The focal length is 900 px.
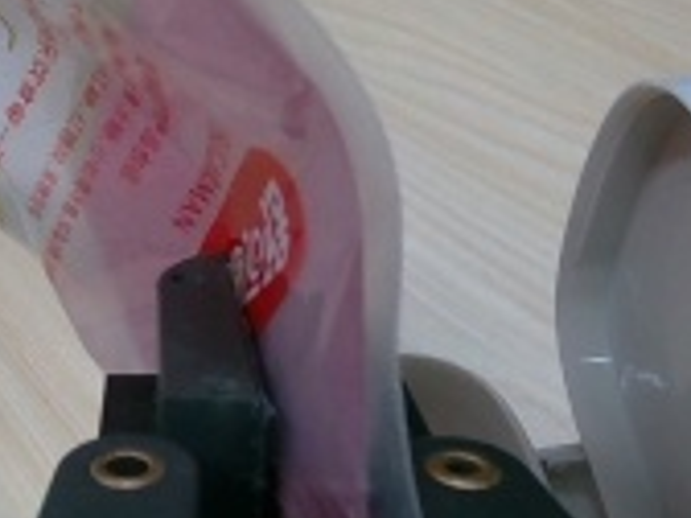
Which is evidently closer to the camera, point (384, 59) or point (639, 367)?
point (639, 367)

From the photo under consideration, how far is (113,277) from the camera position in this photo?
14.7cm

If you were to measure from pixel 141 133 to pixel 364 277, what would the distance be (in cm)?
6.1

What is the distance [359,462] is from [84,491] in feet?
0.07

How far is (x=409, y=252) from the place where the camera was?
333 mm

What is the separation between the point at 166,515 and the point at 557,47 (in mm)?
357

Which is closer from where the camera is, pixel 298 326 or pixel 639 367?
pixel 298 326

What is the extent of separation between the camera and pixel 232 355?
85mm

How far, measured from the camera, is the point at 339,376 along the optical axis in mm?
78

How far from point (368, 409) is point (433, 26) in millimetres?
355

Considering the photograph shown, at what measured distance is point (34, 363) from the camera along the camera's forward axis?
12.31 inches

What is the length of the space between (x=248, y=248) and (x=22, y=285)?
26.1 cm

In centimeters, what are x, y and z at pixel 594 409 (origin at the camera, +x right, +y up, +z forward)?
(4.3, -2.7, 17.0)

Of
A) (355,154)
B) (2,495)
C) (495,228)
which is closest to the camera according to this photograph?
(355,154)

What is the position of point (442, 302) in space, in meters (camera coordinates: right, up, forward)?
(0.031, -0.015, 0.320)

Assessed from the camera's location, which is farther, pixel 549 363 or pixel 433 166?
pixel 433 166

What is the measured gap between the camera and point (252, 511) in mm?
81

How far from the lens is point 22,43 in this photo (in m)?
0.14

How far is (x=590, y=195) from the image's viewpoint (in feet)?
0.52

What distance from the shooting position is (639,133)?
14.3 cm

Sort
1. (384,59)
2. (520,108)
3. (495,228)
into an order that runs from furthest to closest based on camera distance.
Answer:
(384,59) → (520,108) → (495,228)

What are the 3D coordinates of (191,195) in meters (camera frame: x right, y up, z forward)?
(-0.021, 0.009, 0.119)
